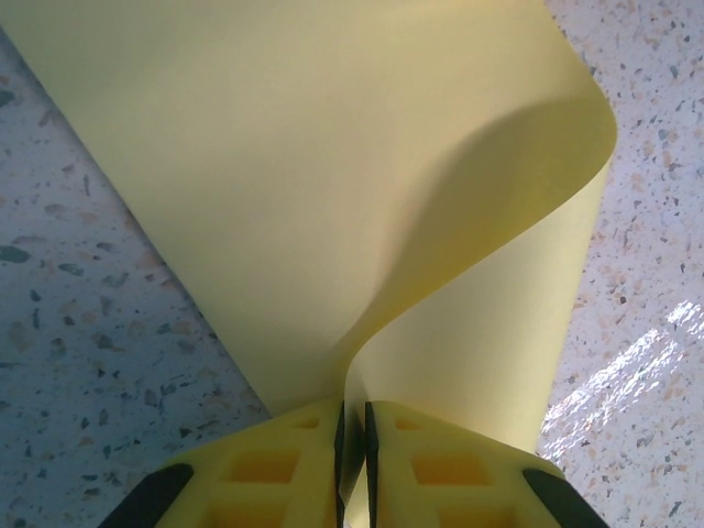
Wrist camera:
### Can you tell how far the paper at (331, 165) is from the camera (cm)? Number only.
8.6

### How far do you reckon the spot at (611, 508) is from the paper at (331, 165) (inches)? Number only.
5.0

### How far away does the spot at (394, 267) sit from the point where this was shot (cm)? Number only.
9.3

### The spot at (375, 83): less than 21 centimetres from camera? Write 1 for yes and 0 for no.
1

